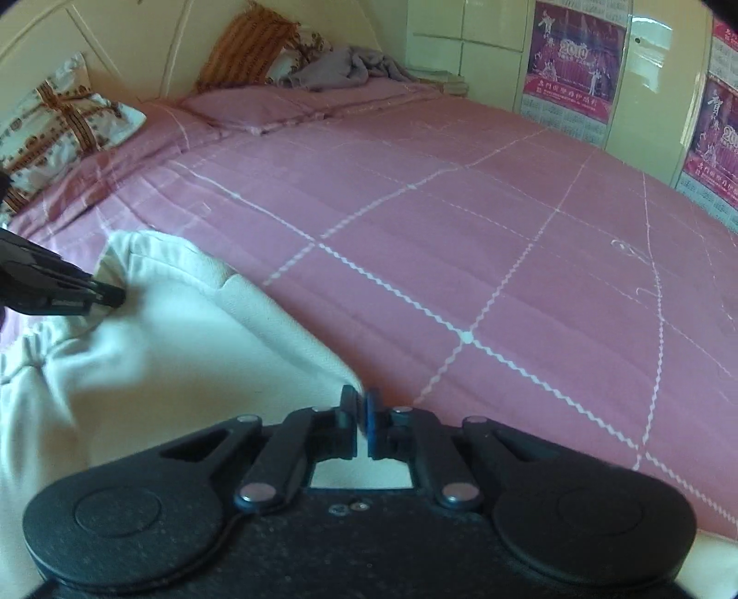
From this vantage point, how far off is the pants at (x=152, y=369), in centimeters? approx. 19.7 cm
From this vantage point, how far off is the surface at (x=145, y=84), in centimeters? approx. 62.4 cm
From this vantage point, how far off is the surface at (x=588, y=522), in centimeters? approx. 4.2 cm
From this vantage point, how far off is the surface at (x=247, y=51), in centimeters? approx. 71.1 cm
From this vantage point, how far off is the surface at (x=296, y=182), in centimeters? approx. 43.6 cm
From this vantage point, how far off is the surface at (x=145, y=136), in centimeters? approx. 50.8 cm
